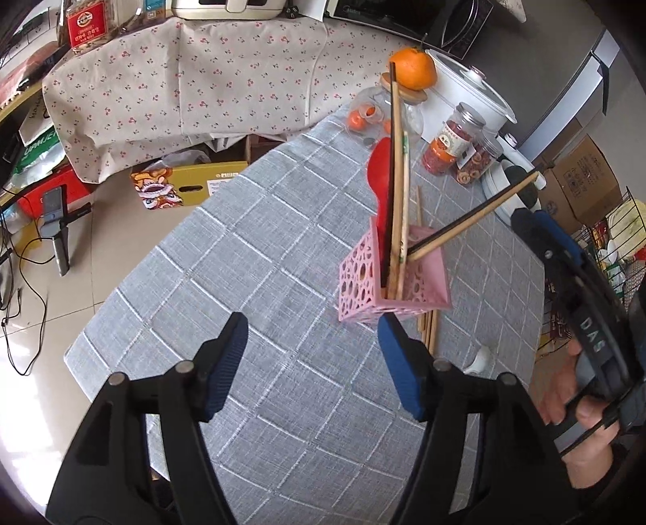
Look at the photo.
Could you estimate how far the red spoon @ (382, 170) is from the camera (inches)? Roughly is fine.
7 in
Could you estimate how far the utensil basket @ (363, 279) is from the camera (inches)? Roughly is fine.
8 in
Could you estimate how far the spot at pixel (238, 446) is from the camera (inches)? Roughly is fine.
7 in
Could you estimate how far the grey checked tablecloth @ (250, 259) is from the camera (inches)? Roughly is fine.
10 in
